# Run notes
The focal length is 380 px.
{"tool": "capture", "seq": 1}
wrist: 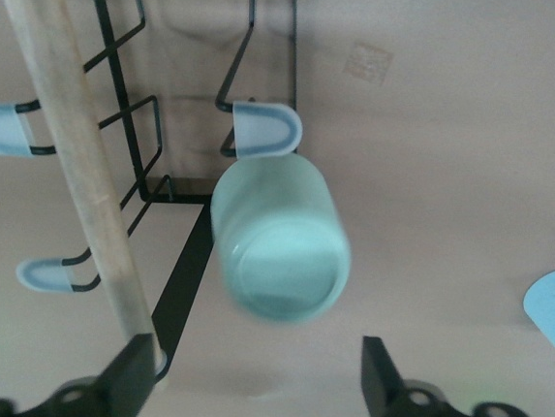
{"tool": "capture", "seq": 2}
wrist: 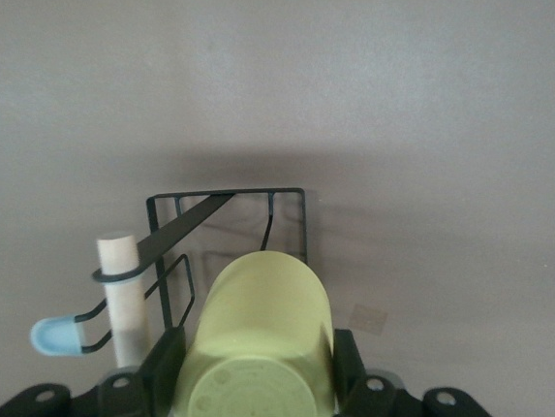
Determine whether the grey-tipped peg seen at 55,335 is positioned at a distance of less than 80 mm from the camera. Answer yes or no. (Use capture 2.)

no

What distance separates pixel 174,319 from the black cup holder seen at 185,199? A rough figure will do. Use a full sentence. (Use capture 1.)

Between pixel 174,319 and the black cup holder seen at 185,199, the distance is 142 mm.

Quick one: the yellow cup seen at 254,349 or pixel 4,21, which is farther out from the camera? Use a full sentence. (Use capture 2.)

Seen from the camera, of pixel 4,21 and the yellow cup seen at 254,349 the further one is pixel 4,21.

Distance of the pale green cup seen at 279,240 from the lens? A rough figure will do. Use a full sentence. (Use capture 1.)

The image puts the pale green cup seen at 279,240 at a depth of 173 mm.

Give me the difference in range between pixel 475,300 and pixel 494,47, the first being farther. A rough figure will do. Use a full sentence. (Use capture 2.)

With pixel 494,47 set to zero depth, pixel 475,300 sits at 42 mm.

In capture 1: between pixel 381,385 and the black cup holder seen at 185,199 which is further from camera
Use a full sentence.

Of the pair pixel 381,385 and the black cup holder seen at 185,199, the one farther out is the black cup holder seen at 185,199.

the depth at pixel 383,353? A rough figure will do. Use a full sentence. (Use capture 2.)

The distance between the lens and pixel 383,353 is 328 mm.

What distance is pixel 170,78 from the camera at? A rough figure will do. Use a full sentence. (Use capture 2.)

The camera sees pixel 170,78 at a depth of 299 mm.

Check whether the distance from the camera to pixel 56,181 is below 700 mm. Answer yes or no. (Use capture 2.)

yes

